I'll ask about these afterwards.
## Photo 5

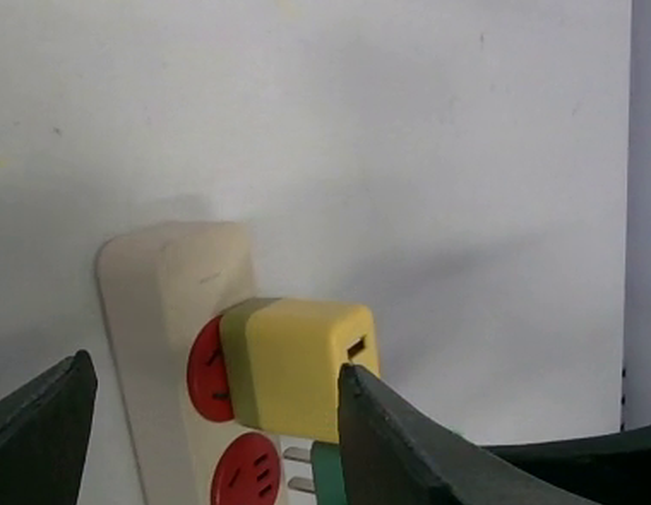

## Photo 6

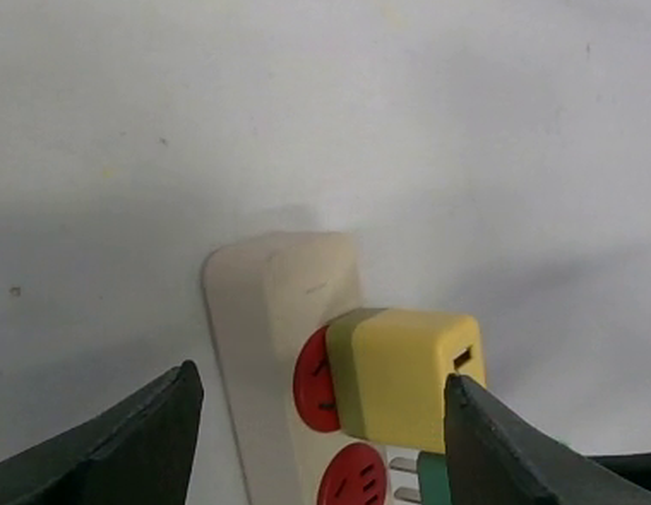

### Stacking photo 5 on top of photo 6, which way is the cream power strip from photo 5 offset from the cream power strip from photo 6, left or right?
Left

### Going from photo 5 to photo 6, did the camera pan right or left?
Left

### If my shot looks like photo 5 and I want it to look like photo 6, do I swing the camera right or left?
Left

